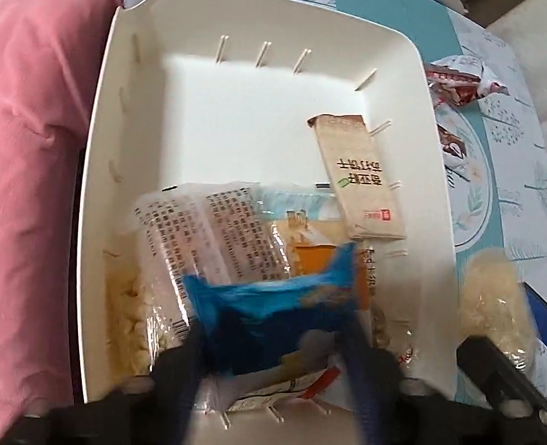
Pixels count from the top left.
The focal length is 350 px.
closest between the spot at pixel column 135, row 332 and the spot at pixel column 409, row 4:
the spot at pixel column 135, row 332
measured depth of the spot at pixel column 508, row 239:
39.1cm
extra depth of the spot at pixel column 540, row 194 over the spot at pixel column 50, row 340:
8.9cm
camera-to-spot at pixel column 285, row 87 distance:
31.2cm
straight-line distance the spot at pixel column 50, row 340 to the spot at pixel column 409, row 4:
68.9cm
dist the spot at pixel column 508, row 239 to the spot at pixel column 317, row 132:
31.2cm
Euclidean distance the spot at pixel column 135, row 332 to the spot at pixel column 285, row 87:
24.7cm
